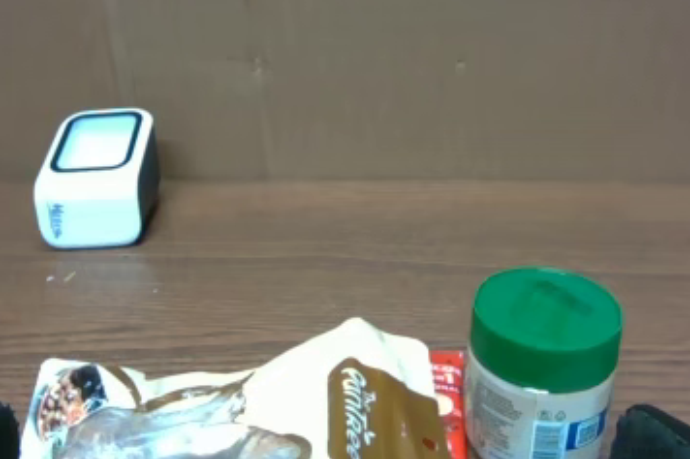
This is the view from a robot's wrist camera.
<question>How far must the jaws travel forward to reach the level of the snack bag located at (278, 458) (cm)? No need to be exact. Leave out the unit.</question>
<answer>12</answer>
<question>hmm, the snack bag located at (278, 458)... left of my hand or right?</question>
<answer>left</answer>
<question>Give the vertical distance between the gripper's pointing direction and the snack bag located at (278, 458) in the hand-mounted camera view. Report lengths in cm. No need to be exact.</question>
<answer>down 13</answer>
